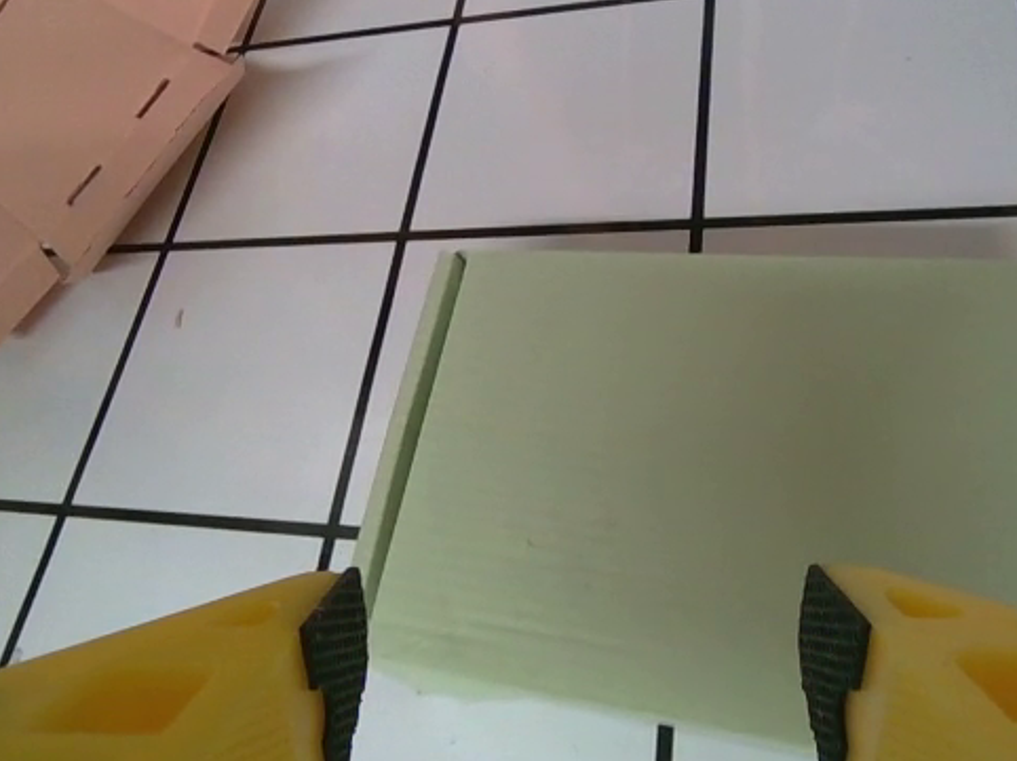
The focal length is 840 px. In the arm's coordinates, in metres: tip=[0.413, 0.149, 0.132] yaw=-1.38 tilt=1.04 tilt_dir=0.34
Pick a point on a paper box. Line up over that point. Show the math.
Paper box: at (631, 443)
Where the gripper would land: (688, 698)
Error right in the picture: about -0.006 m
Error up in the picture: about 0.051 m
Picture right, in the arm's axes = (cos(yaw), sin(yaw)) = (cos(-1.38), sin(-1.38)) = (0.190, -0.982)
Picture up, in the arm's axes = (-sin(yaw), cos(yaw)) = (0.982, 0.190)
Move = error right * picture right + error up * picture up = -0.006 * (0.190, -0.982) + 0.051 * (0.982, 0.190) = (0.049, 0.016) m
Goal = tip + move = (0.413, 0.149) + (0.049, 0.016) = (0.462, 0.165) m
Length of the move = sqrt(0.049^2 + 0.016^2) = 0.052 m
Already lined up (within 0.02 m)? 0.052 >= 0.02, so no
